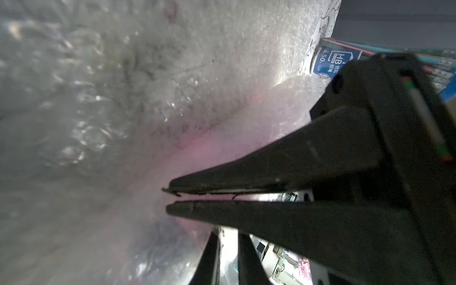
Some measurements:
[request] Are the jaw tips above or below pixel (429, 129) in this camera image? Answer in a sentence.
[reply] In the camera image, the jaw tips are below pixel (429, 129).
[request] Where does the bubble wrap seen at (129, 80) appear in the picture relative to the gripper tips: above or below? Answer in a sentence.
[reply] In the picture, the bubble wrap seen at (129, 80) is above the gripper tips.
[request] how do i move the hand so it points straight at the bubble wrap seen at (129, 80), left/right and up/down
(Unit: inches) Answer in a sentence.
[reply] You point straight at the bubble wrap after moving 1.7 inches to the left and 3.1 inches up.
